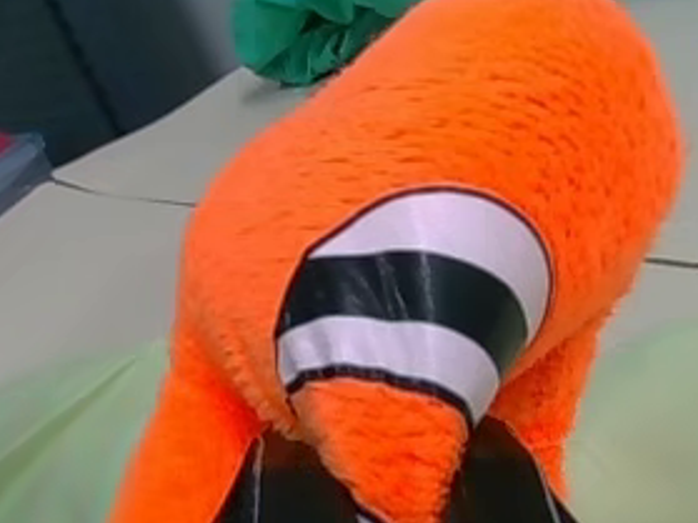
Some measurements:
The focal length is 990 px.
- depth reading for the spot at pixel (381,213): 8.1 cm
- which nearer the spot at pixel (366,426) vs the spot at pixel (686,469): the spot at pixel (366,426)
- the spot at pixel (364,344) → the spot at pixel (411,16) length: 3.9 cm
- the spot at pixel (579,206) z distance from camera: 8.7 cm
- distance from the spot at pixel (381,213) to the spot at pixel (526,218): 1.2 cm
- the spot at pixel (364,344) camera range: 7.5 cm
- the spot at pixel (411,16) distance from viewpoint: 9.9 cm
